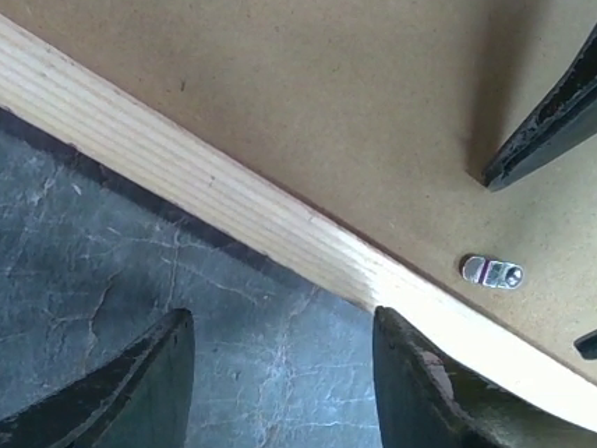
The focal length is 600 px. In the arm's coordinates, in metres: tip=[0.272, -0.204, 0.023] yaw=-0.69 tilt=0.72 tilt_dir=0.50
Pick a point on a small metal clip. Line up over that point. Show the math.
Small metal clip: at (486, 271)
Going straight down, the gripper lands at: (262, 302)
Error right in the image ≈ 0.064 m
Error up in the image ≈ 0.005 m
Image right, in the arm's axes = (cos(yaw), sin(yaw)) = (cos(-0.69), sin(-0.69)) = (0.771, -0.637)
Image up, in the arm's axes = (-sin(yaw), cos(yaw)) = (0.637, 0.771)
Move = error right · image right + error up · image up = 0.064 · (0.771, -0.637) + 0.005 · (0.637, 0.771) = (0.053, -0.037) m
Goal = tip + move = (0.272, -0.204) + (0.053, -0.037) = (0.325, -0.241) m
Distance to move = √(0.053² + (-0.037)²) = 0.065 m
Already lined up (within 0.02 m)? 0.065 ≥ 0.02, so no
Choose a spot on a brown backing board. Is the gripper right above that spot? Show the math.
Brown backing board: at (346, 38)
Going straight down, the gripper lands at: (262, 302)
Error right in the image ≈ 0.018 m
Error up in the image ≈ 0.067 m
Image right, in the arm's axes = (cos(yaw), sin(yaw)) = (cos(-0.69), sin(-0.69)) = (0.771, -0.637)
Image up, in the arm's axes = (-sin(yaw), cos(yaw)) = (0.637, 0.771)
Move = error right · image right + error up · image up = 0.018 · (0.771, -0.637) + 0.067 · (0.637, 0.771) = (0.057, 0.040) m
Goal = tip + move = (0.272, -0.204) + (0.057, 0.040) = (0.329, -0.164) m
Distance to move = √(0.057² + 0.040²) = 0.070 m
Lined up (within 0.02 m)? 0.070 ≥ 0.02, so no
